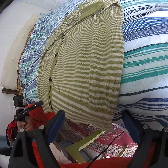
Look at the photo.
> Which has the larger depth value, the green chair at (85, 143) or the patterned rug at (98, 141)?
the patterned rug
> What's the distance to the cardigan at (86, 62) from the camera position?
approx. 12.8 centimeters
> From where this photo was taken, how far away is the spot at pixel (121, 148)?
approx. 42.4 centimeters
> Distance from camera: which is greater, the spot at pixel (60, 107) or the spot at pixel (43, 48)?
the spot at pixel (43, 48)
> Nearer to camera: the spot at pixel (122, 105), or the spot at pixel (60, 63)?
the spot at pixel (122, 105)
